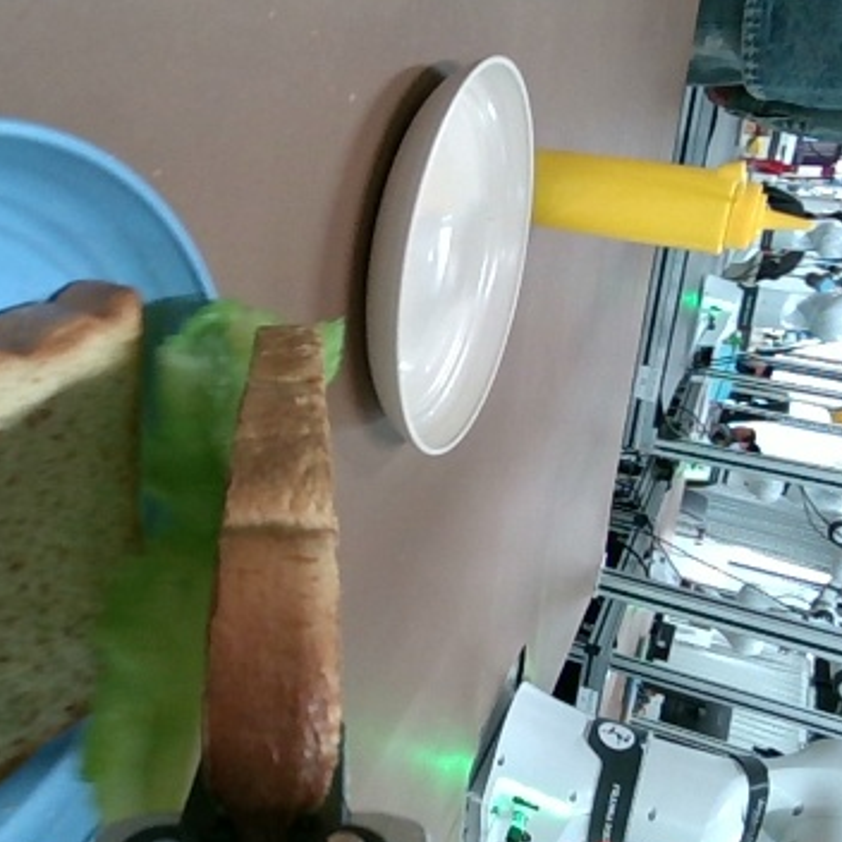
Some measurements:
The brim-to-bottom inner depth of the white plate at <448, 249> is 0.019 m.
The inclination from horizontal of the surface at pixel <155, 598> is 80 degrees.
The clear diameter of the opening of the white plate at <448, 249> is 0.187 m.
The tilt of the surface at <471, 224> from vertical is 84 degrees.
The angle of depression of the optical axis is 18 degrees.
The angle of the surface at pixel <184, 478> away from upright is 2 degrees.
